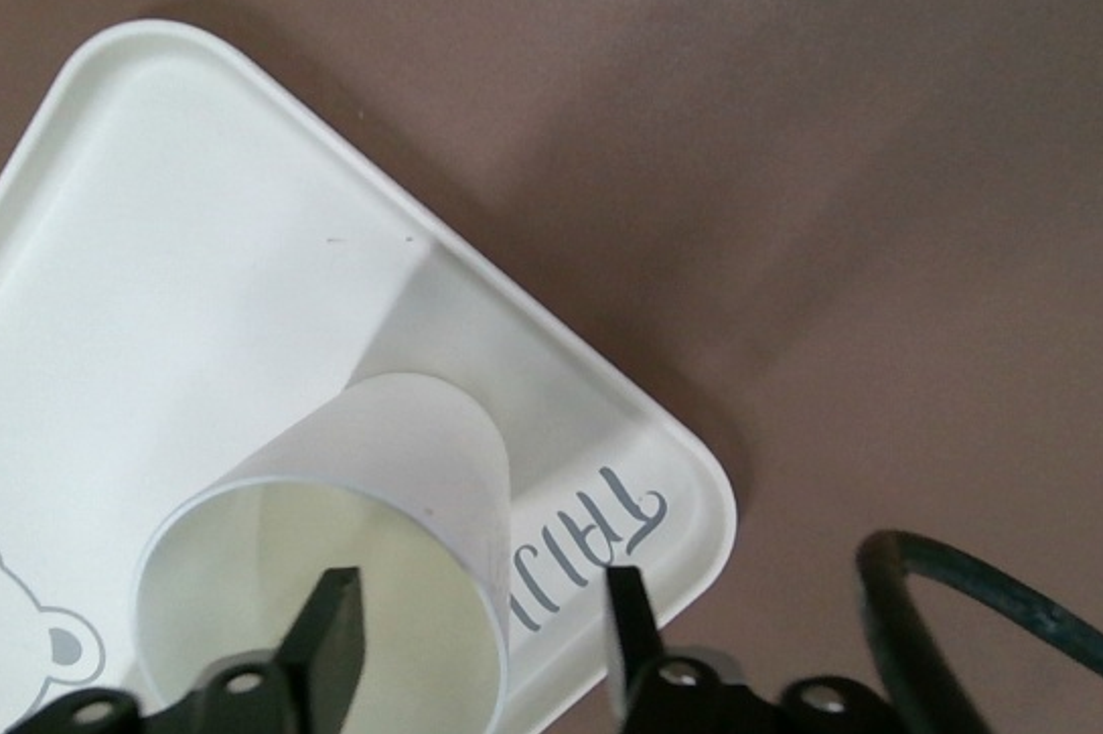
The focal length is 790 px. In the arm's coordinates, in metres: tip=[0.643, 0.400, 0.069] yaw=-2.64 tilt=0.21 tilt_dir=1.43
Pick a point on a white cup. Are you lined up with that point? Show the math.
White cup: pixel (386, 485)
Spot straight below the gripper: (508, 502)
Gap right in the picture ≈ -0.014 m
Gap up in the picture ≈ 0.033 m
Picture right, in the arm's axes = (cos(yaw), sin(yaw)) = (cos(-2.64), sin(-2.64)) = (-0.877, -0.481)
Picture up, in the arm's axes = (-sin(yaw), cos(yaw)) = (0.481, -0.877)
Move = gap right × picture right + gap up × picture up = -0.014 × (-0.877, -0.481) + 0.033 × (0.481, -0.877) = (0.028, -0.022) m
New position = tip + move = (0.643, 0.400) + (0.028, -0.022) = (0.671, 0.378) m
Distance to move = √(0.028² + (-0.022)²) = 0.036 m
Lined up (within 0.02 m)? 0.036 ≥ 0.02, so no
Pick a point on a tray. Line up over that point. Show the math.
Tray: pixel (183, 264)
Spot straight below the gripper: (508, 502)
Gap right in the picture ≈ -0.096 m
Gap up in the picture ≈ 0.056 m
Picture right, in the arm's axes = (cos(yaw), sin(yaw)) = (cos(-2.64), sin(-2.64)) = (-0.877, -0.481)
Picture up, in the arm's axes = (-sin(yaw), cos(yaw)) = (0.481, -0.877)
Move = gap right × picture right + gap up × picture up = -0.096 × (-0.877, -0.481) + 0.056 × (0.481, -0.877) = (0.111, -0.003) m
New position = tip + move = (0.643, 0.400) + (0.111, -0.003) = (0.754, 0.397) m
Distance to move = √(0.111² + (-0.003)²) = 0.111 m
Lined up already (within 0.02 m)? 0.111 ≥ 0.02, so no
